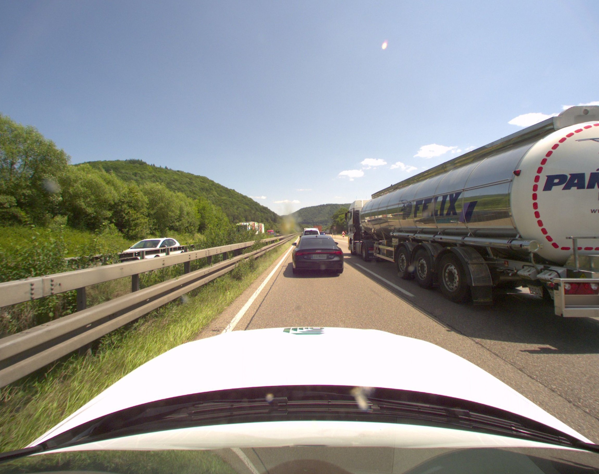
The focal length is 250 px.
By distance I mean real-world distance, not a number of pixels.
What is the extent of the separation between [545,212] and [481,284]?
1.53m

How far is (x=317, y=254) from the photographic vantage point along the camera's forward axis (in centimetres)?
839

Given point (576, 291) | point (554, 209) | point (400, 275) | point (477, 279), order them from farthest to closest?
point (400, 275), point (477, 279), point (554, 209), point (576, 291)

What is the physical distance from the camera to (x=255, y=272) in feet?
28.6

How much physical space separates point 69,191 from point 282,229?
35050 mm

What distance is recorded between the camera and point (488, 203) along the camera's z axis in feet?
14.8

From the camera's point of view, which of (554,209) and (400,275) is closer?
(554,209)

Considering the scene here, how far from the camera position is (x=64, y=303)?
3.21 meters

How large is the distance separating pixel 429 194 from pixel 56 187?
33.0 meters

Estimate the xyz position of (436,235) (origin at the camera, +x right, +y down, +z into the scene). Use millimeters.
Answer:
(3378, -33, 6215)

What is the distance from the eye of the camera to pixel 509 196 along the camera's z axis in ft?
12.8

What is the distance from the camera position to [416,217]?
7357 mm

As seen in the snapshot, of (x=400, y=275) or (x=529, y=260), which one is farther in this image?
(x=400, y=275)

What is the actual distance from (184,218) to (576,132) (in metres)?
59.6

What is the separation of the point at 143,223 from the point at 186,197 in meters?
23.0

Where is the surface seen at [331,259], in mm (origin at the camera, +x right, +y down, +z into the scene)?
(1085, 735, 8486)

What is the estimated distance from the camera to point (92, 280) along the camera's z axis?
2919 millimetres

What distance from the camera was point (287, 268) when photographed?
34.3 ft

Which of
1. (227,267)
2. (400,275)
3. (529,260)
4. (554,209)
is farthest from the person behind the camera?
(400,275)

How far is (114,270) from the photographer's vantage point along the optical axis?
10.6ft

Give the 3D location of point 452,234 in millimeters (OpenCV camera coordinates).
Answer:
(3482, -46, 5731)

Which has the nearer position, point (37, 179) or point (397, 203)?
point (397, 203)

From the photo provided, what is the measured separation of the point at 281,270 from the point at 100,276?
281 inches
